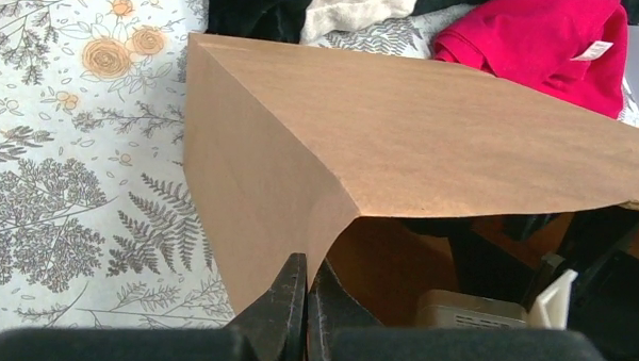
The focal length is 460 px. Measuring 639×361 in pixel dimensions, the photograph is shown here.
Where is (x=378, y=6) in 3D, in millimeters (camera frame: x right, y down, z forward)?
(62, -181, 485)

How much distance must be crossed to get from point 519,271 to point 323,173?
0.195 metres

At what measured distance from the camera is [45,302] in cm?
33.8

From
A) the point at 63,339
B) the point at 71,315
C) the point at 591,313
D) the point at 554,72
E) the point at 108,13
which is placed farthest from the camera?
the point at 554,72

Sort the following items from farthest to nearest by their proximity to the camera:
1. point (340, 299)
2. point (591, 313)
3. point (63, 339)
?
point (591, 313) → point (340, 299) → point (63, 339)

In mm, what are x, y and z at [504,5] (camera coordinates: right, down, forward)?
(222, -209, 557)

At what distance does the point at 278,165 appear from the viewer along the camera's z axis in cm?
15.3

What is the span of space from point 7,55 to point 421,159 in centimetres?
38.3

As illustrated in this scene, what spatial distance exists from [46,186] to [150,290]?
116 millimetres

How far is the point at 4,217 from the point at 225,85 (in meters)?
0.240

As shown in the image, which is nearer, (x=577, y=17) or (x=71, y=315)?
(x=71, y=315)

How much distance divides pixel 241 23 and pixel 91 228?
21.8 centimetres

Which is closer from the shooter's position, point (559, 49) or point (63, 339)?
point (63, 339)

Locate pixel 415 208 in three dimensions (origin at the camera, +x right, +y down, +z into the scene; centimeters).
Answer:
(2.2, 0.7, 10.7)

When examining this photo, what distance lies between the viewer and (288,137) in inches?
5.76

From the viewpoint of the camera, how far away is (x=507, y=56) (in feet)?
1.857

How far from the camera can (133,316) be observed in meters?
0.359

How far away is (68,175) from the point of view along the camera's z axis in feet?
1.209

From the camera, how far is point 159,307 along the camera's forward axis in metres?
0.369

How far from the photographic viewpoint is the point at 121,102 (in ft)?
1.316

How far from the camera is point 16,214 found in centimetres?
34.6

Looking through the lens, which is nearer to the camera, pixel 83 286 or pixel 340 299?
pixel 340 299

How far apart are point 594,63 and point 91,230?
652 mm
